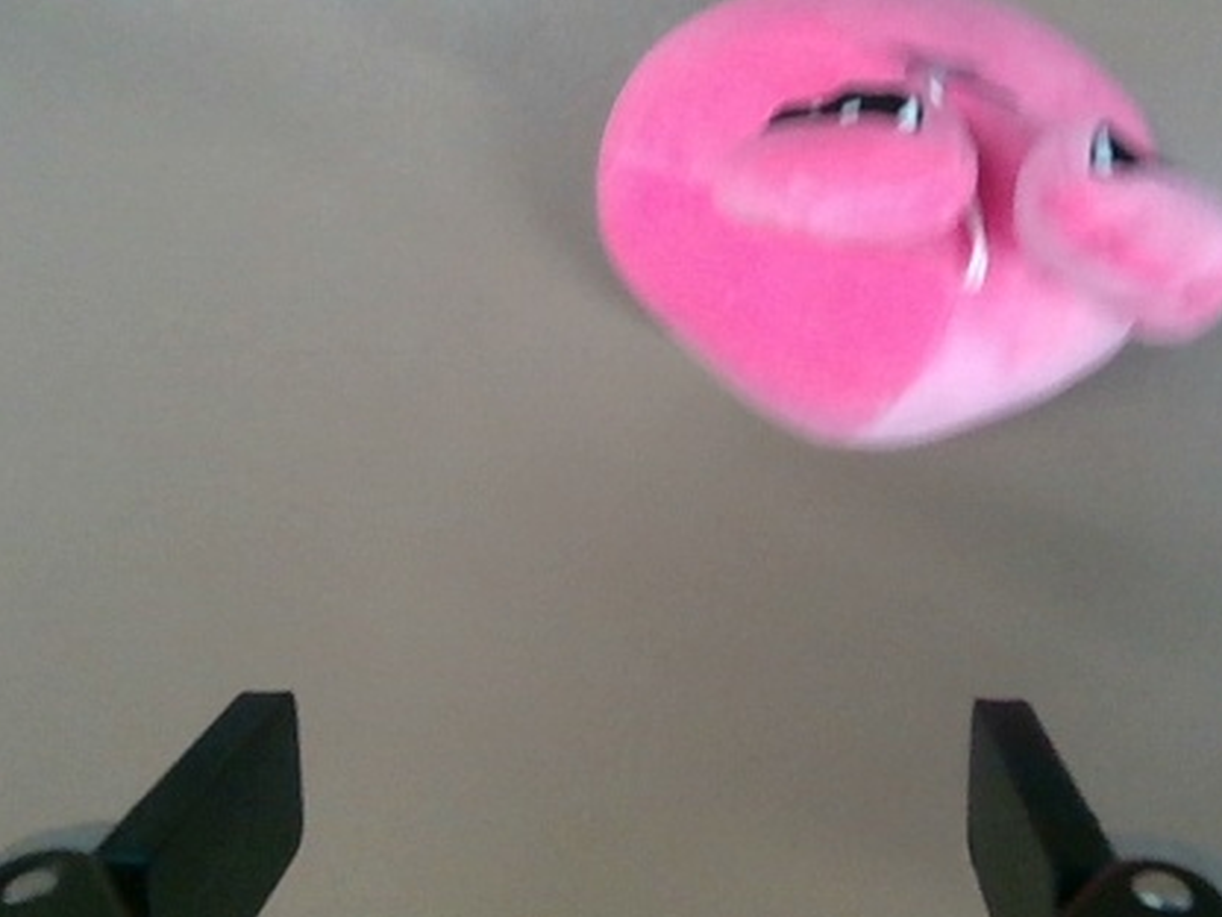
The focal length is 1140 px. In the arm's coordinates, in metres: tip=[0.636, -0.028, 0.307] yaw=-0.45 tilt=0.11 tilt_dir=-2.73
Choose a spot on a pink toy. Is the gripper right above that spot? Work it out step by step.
Pink toy: pixel (891, 207)
Going straight down, the gripper lands at: (737, 363)
Gap right in the picture ≈ 0.045 m
Gap up in the picture ≈ 0.074 m
Picture right, in the arm's axes = (cos(yaw), sin(yaw)) = (cos(-0.45), sin(-0.45)) = (0.900, -0.435)
Picture up, in the arm's axes = (-sin(yaw), cos(yaw)) = (0.435, 0.900)
Move = gap right × picture right + gap up × picture up = 0.045 × (0.900, -0.435) + 0.074 × (0.435, 0.900) = (0.073, 0.047) m
Target = tip + move = (0.636, -0.028) + (0.073, 0.047) = (0.709, 0.019) m
Length of the move = √(0.073² + 0.047²) = 0.087 m
Lined up (within 0.02 m)? 0.087 ≥ 0.02, so no
